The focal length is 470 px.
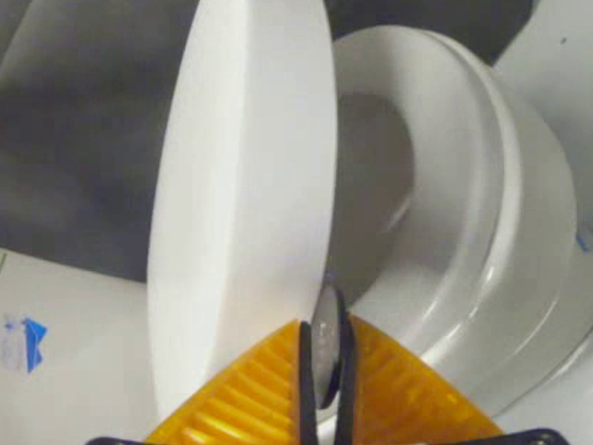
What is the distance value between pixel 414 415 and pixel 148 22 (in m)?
0.629

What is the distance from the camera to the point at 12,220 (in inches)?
30.59

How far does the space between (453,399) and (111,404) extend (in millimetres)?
428

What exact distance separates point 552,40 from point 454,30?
6.28 inches

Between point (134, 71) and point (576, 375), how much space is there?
0.742m

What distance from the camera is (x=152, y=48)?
593 mm

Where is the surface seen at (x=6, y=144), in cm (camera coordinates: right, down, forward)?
(-47.9, -12.6, 66.1)

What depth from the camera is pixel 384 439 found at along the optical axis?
0.090 meters

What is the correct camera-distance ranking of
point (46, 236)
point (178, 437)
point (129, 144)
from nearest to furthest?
1. point (178, 437)
2. point (129, 144)
3. point (46, 236)

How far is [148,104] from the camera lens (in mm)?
661

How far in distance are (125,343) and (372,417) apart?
1.538 feet

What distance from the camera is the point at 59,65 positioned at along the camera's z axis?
22.98 inches

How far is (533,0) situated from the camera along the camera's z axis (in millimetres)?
631

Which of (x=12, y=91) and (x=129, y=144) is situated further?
(x=129, y=144)

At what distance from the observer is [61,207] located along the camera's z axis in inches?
30.69

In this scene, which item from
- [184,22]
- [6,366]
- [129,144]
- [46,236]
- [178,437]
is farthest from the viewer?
[46,236]

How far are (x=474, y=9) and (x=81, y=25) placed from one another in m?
0.597

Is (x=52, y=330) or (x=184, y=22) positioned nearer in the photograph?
(x=52, y=330)

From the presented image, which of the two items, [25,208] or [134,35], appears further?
[25,208]

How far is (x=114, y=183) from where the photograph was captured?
76.3 cm

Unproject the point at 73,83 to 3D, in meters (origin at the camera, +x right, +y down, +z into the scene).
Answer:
(-0.332, -0.220, 0.611)

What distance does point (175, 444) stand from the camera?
0.295 feet

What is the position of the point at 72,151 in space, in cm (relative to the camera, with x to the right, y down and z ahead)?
(-36.6, -12.0, 69.9)
